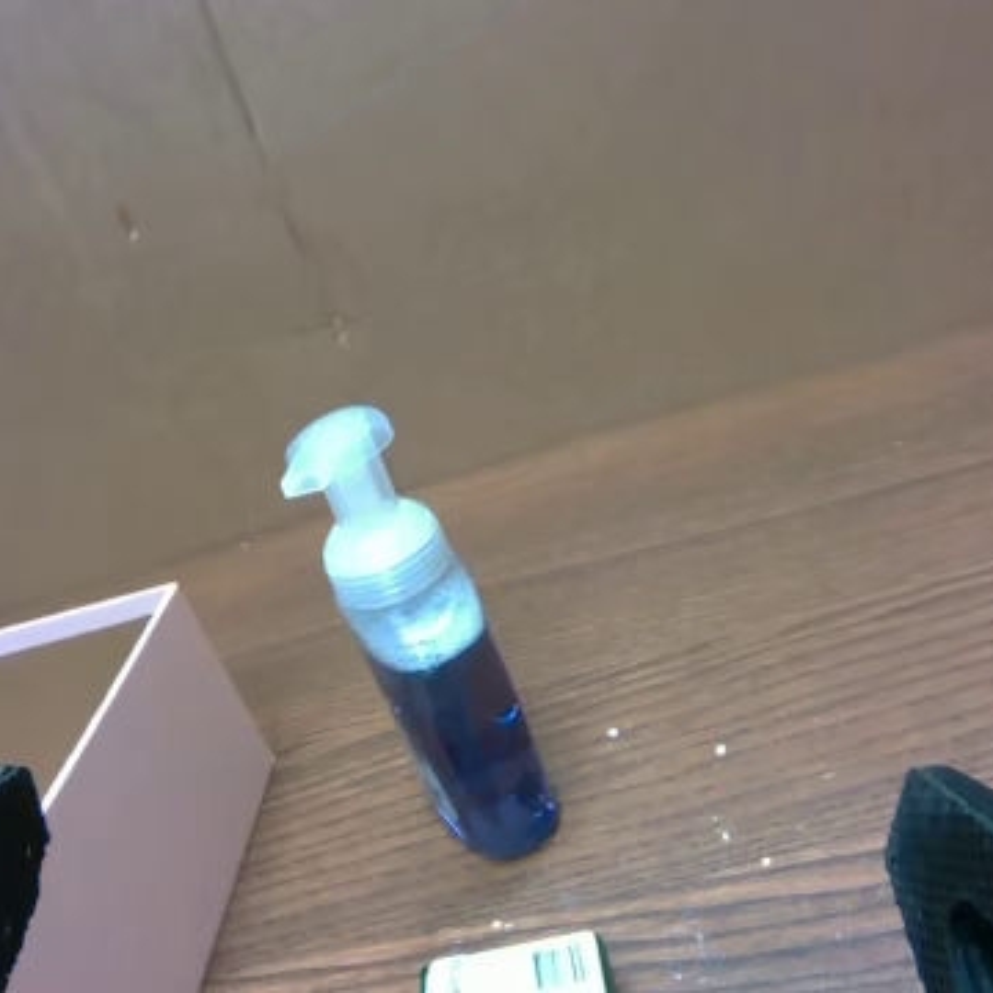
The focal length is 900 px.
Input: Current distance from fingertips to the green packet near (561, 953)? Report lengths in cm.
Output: 18.9 cm
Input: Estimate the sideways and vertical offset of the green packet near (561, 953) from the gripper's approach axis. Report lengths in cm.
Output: 3.0 cm to the right, then 15.4 cm down
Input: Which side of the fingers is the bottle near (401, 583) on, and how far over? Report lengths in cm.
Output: 1.8 cm to the left
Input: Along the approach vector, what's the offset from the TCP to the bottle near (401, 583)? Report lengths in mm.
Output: 176 mm
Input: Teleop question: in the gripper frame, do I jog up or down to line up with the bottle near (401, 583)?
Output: down
